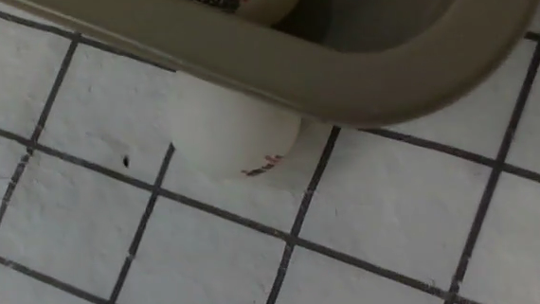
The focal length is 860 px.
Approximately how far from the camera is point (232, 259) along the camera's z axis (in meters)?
0.259

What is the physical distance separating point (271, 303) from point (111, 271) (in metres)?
0.052

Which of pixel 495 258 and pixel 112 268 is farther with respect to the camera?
pixel 112 268

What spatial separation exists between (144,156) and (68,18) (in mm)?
91

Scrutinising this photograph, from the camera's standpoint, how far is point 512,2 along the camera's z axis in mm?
169

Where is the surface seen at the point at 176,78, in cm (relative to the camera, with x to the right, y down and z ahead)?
(-3.0, -2.4, 27.4)

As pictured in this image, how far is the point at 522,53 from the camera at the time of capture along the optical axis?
260 mm

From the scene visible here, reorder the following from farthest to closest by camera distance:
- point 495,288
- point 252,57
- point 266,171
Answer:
point 266,171 > point 495,288 > point 252,57

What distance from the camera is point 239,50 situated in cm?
18.0

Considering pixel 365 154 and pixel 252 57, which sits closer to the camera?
pixel 252 57

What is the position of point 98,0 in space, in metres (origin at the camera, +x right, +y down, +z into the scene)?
(-0.038, -0.033, 0.190)

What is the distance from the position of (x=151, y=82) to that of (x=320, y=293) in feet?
0.292

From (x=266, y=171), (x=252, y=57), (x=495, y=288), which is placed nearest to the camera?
(x=252, y=57)

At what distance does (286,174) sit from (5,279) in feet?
0.320

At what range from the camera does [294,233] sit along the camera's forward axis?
258mm

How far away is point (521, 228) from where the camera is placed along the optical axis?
0.245 meters

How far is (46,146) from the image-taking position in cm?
28.2

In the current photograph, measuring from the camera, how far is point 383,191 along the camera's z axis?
25.6 cm

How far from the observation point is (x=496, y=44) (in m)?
0.167

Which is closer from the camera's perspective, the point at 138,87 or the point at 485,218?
the point at 485,218

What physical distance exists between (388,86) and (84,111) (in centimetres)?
14.0

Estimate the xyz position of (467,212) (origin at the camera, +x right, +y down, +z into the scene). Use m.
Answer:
(0.056, 0.017, 0.250)

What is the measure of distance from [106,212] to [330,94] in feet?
0.397
